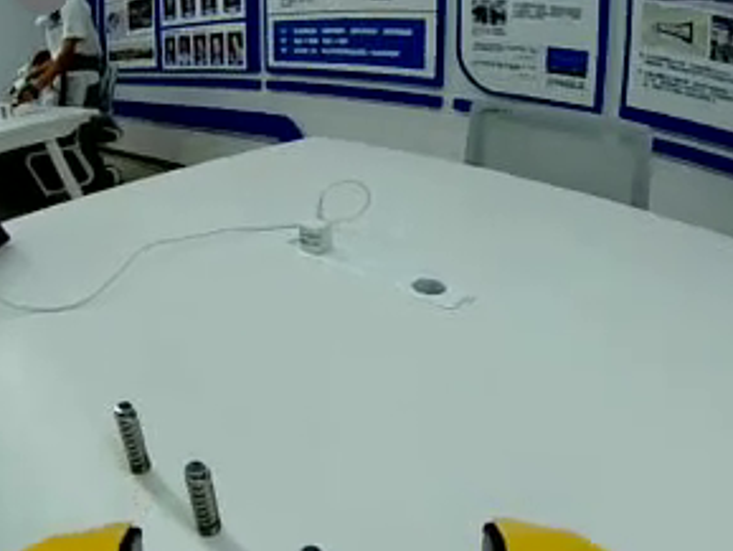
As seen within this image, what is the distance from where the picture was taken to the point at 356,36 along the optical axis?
8.361 ft

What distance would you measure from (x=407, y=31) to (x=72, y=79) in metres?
1.730

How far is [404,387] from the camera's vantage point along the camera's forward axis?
450mm

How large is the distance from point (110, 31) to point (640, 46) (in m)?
4.099

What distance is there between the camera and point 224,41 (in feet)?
10.246

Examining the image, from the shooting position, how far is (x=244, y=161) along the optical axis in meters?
1.159

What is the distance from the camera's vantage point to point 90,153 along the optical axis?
8.122 feet

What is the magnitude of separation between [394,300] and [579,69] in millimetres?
1811

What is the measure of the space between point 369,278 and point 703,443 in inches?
16.26

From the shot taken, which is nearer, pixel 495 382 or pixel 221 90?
pixel 495 382

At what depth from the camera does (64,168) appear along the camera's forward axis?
2.073 meters

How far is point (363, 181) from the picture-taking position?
1.018 meters

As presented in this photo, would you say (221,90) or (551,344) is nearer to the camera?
(551,344)

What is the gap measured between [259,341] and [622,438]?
34.1 cm

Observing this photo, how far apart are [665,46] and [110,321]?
2.059 m

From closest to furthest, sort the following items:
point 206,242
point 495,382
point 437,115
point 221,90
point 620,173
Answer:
1. point 495,382
2. point 206,242
3. point 620,173
4. point 437,115
5. point 221,90

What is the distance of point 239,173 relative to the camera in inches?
41.63

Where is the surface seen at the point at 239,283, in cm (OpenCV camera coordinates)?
(-14.8, 0.9, 61.5)

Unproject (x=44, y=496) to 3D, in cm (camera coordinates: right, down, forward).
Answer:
(-22.2, 15.6, 30.3)

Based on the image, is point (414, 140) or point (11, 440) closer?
point (11, 440)

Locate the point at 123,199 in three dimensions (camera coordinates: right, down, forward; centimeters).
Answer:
(-44.4, -14.2, 90.5)

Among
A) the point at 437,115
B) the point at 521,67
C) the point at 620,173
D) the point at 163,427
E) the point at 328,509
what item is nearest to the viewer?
the point at 328,509

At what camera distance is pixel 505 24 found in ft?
6.751
